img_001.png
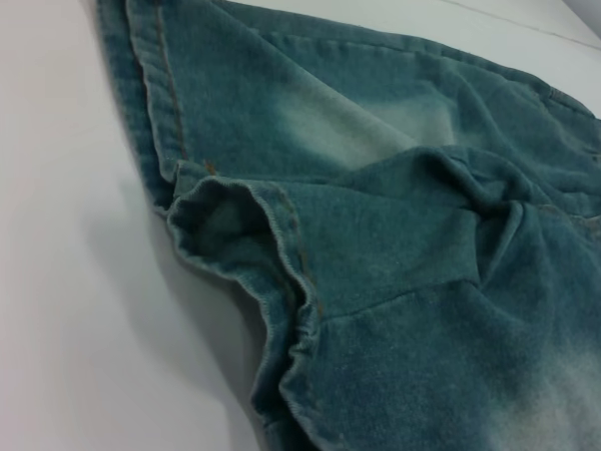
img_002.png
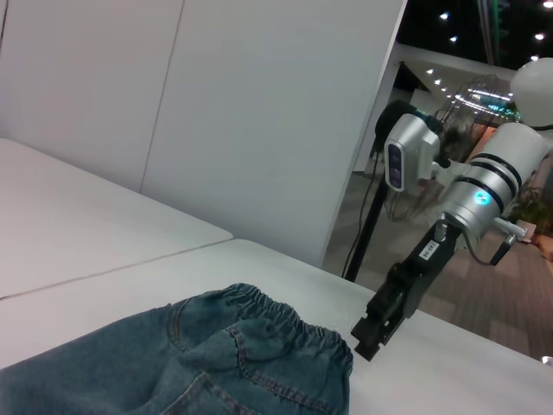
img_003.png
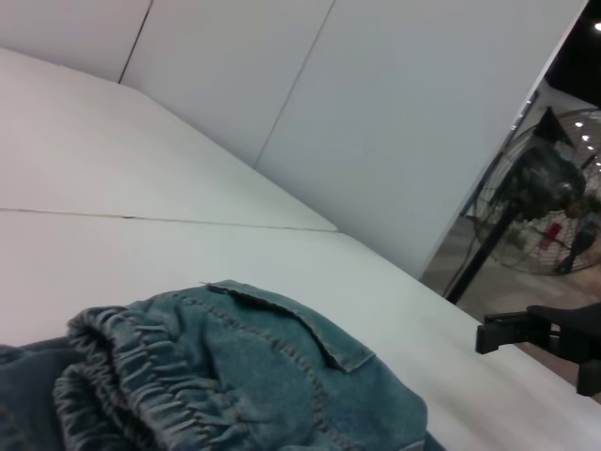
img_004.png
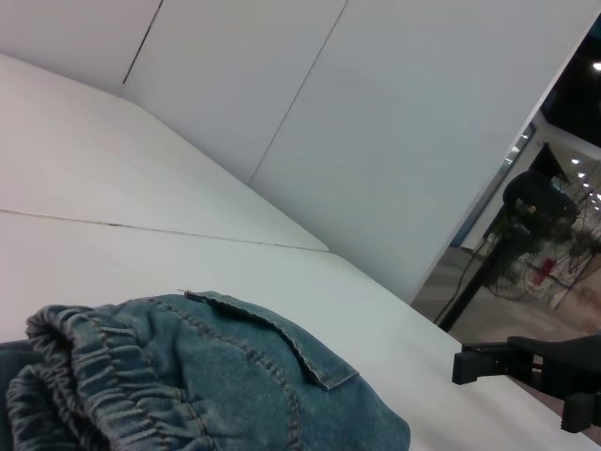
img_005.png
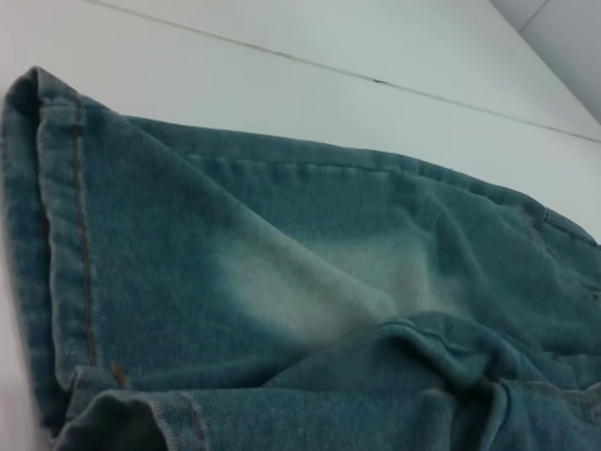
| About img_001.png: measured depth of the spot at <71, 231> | 9 inches |
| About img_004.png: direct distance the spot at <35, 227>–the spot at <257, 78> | 29 inches |
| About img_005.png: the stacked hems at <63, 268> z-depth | 11 inches |
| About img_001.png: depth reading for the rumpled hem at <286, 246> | 9 inches |
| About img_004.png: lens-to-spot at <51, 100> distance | 35 inches |
